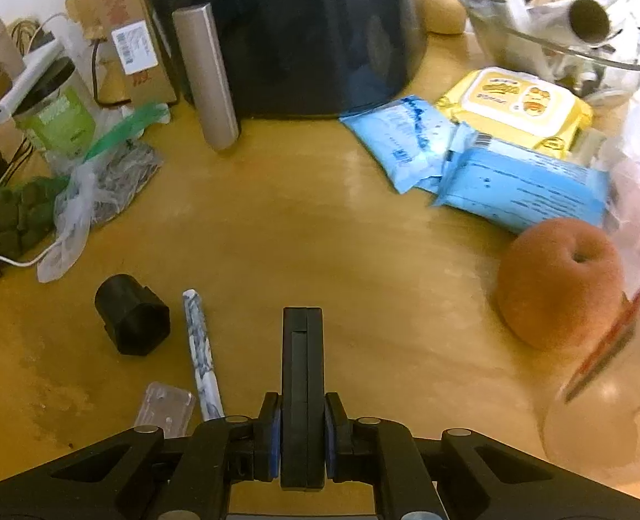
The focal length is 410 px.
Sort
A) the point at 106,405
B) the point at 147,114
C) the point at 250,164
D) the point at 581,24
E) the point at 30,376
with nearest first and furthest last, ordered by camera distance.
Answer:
the point at 581,24
the point at 106,405
the point at 30,376
the point at 250,164
the point at 147,114

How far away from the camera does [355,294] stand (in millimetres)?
271

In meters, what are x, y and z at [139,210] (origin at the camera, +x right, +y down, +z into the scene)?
(-0.166, -0.049, 0.359)

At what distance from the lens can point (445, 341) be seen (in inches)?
9.50

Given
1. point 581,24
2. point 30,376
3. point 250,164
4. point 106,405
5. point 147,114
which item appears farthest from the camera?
point 147,114

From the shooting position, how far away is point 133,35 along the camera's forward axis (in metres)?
0.374

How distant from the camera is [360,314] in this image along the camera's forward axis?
0.262m

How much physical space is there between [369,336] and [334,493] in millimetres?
97

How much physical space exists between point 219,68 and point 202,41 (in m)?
0.027

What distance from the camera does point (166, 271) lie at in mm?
309

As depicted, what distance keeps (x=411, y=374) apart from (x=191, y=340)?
0.138 meters

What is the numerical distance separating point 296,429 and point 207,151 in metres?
0.334

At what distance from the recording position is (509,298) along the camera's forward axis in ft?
0.717

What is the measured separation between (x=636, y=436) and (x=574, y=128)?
0.766ft

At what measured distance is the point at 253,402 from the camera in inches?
9.33

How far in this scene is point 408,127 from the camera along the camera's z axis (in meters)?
0.334

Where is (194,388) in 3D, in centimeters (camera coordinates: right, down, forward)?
(-8.0, 8.1, 24.7)

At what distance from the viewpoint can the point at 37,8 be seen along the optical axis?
29.97 inches

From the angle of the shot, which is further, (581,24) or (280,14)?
(280,14)

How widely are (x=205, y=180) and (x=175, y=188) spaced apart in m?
0.031

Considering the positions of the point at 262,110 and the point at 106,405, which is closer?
the point at 106,405

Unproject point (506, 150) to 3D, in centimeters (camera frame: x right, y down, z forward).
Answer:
(13.4, -8.2, 27.2)
